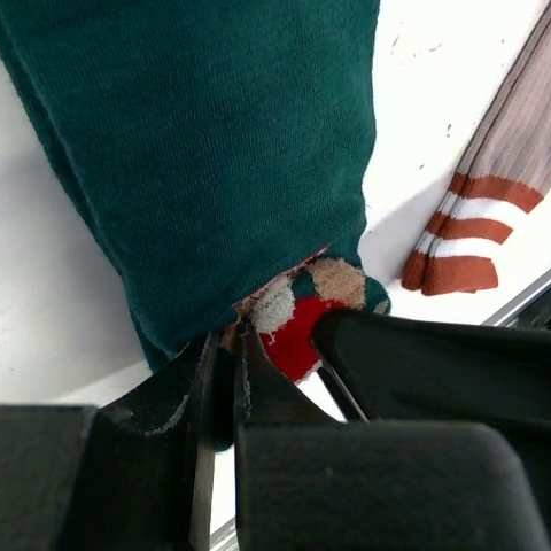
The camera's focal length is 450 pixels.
Query: How much left-right adjustment before the fingers are lined up with the dark green knitted sock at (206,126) in cm?
Result: 0.3 cm left.
Query: Range to the dark green knitted sock in cm?
Result: Around 9.7 cm.
